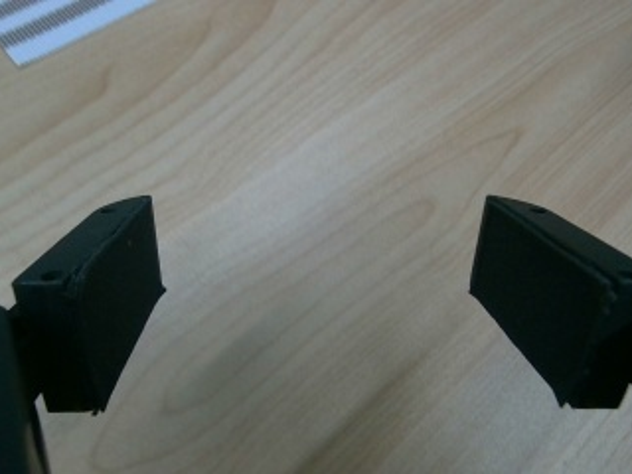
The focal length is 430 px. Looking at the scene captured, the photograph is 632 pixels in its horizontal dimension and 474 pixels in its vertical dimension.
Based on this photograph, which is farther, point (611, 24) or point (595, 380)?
point (611, 24)

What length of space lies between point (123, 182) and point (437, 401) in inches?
4.83

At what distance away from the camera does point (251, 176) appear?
0.150 meters

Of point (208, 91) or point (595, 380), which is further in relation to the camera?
point (208, 91)

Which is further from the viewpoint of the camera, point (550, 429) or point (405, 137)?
point (405, 137)

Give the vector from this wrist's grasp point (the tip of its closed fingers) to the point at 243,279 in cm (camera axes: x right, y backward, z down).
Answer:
(-2.1, -2.4, 1.8)

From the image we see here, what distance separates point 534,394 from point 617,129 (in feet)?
0.356

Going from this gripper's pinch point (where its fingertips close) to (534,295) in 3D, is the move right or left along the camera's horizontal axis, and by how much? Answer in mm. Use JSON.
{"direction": "right", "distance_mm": 45}

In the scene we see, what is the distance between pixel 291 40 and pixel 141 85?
0.217 feet

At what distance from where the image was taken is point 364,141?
159mm

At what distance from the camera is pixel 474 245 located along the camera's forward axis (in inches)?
5.54

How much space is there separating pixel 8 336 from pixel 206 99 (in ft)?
0.414

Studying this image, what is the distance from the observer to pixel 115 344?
80mm

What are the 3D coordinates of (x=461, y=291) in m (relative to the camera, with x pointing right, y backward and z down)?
(0.044, -0.133, 0.017)

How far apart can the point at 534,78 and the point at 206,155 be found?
134 millimetres

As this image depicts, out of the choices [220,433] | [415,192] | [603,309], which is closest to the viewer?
[603,309]

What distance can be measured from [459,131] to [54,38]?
0.579 ft

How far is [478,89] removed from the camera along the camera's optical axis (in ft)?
0.568

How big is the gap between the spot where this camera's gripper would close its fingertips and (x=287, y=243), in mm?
32

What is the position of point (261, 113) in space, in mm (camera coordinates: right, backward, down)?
(-21, -164, -47)

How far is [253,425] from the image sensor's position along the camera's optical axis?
11.3 cm

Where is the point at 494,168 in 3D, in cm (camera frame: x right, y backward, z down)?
(6.3, -15.5, -2.4)

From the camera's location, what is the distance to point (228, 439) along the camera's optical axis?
11.1 cm

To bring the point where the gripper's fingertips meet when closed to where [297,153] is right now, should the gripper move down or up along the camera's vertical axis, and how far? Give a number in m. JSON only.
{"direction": "up", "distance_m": 0.026}

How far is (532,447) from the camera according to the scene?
0.374 feet

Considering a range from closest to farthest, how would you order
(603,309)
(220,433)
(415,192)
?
(603,309) < (220,433) < (415,192)

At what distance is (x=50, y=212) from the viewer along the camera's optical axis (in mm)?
140
